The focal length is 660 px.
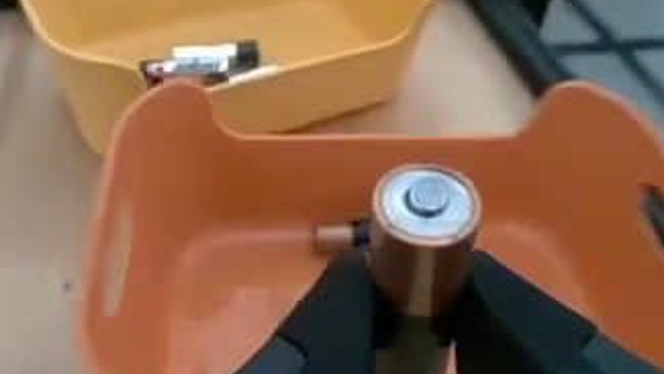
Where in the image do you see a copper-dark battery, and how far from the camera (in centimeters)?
[417,236], 8.5 centimeters

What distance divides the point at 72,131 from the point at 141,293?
0.140 metres

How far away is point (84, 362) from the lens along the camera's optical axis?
0.168 m

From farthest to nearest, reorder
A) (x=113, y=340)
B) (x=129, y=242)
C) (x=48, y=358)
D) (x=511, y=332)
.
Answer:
(x=48, y=358), (x=129, y=242), (x=113, y=340), (x=511, y=332)

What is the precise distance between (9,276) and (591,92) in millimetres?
251

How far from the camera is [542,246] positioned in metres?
0.307

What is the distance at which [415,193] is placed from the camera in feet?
0.288

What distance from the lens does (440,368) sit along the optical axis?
103 millimetres

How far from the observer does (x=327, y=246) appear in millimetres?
290

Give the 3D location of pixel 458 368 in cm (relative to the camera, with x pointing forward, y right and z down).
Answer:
(9.2, 1.8, 2.5)

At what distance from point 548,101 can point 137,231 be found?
173 millimetres

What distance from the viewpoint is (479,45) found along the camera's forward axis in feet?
1.407

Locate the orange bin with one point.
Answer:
(301, 274)

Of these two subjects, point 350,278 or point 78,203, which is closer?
point 350,278

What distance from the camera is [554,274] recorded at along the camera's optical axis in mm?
296

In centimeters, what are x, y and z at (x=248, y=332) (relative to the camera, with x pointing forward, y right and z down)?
(26.6, -3.3, 5.7)

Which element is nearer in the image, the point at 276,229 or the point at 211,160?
the point at 211,160

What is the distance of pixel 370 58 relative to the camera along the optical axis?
327 mm

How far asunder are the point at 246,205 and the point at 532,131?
5.02 inches
